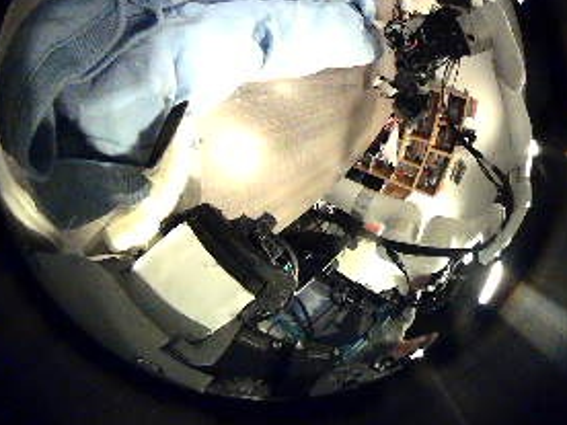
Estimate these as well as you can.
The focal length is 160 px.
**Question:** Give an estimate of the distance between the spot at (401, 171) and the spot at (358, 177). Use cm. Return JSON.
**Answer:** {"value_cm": 78.9}

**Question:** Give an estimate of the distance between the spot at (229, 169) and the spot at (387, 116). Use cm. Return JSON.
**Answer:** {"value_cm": 65.2}

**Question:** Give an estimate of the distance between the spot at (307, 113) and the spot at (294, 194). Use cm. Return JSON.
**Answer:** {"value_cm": 12.4}

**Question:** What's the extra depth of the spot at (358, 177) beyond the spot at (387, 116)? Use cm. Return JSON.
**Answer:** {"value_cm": 171.9}

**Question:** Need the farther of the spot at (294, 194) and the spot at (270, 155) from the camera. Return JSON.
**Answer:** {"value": "spot at (294, 194)"}

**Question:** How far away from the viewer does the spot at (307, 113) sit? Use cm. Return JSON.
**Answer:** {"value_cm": 16.0}

